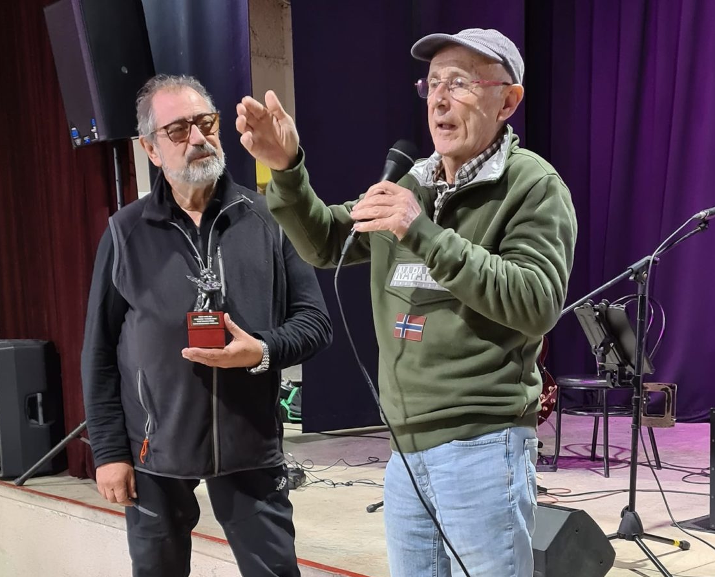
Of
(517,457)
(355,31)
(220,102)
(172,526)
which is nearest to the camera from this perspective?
(517,457)

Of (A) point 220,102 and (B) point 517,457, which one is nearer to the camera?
(B) point 517,457

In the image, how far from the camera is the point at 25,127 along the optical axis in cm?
452

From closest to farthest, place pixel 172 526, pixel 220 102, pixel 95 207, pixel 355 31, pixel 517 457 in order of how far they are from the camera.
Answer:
pixel 517 457 → pixel 172 526 → pixel 220 102 → pixel 95 207 → pixel 355 31

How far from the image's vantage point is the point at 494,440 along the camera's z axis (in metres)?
1.39

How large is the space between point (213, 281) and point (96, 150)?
2400 millimetres

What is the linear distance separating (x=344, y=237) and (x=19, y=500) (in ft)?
10.2

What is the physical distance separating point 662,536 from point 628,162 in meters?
3.38

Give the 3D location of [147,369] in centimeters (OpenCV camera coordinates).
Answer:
(-48, 18, 201)

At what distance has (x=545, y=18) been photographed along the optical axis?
6.32 m

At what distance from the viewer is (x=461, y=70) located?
4.63 feet

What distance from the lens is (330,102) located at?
5.41m

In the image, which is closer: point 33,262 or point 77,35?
point 77,35

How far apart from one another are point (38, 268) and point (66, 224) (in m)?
0.38

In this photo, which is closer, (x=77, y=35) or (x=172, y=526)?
(x=172, y=526)

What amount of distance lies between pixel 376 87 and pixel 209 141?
141 inches

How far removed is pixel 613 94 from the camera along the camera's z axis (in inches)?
240

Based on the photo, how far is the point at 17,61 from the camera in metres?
4.50

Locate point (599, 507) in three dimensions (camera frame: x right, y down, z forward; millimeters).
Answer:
(1010, 913, 3710)

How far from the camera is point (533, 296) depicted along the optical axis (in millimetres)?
1302

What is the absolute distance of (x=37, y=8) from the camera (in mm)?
4327

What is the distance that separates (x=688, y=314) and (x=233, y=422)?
4473 mm

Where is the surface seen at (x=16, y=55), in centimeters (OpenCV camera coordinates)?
(-174, -119, 450)
